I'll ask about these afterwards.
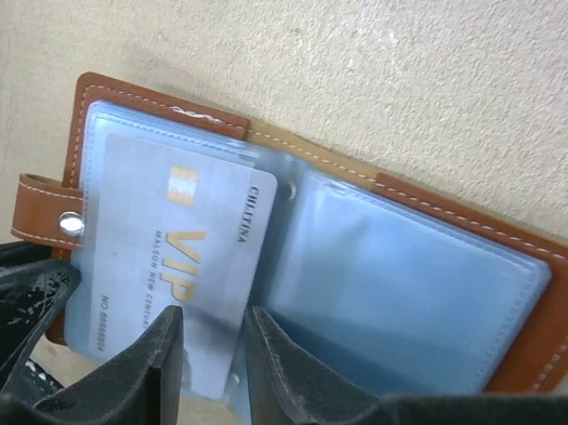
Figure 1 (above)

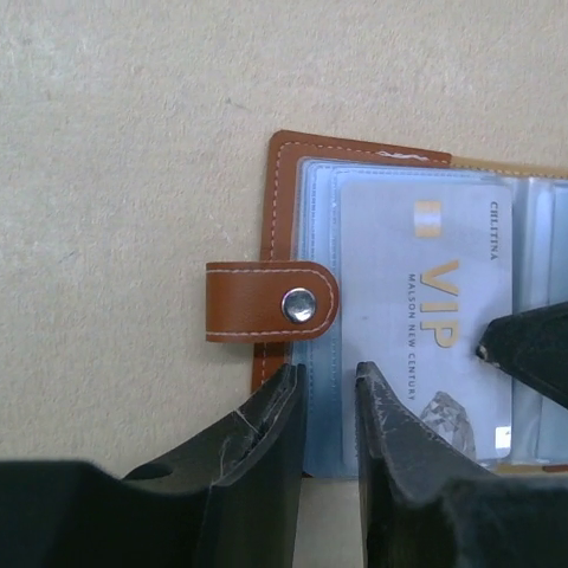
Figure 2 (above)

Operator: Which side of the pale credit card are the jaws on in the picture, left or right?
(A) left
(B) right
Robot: A
